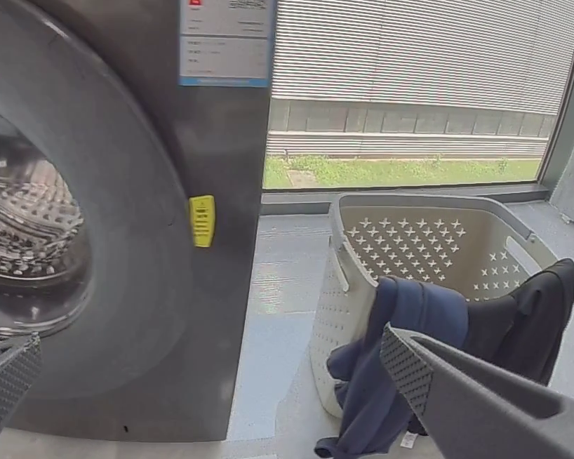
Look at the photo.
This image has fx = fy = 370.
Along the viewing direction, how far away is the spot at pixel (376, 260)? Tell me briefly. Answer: It's 751 millimeters away.
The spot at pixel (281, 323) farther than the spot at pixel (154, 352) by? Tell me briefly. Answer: About 508 millimeters further away.
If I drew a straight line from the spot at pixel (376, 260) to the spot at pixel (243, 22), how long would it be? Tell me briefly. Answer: Somewhere around 603 millimeters.
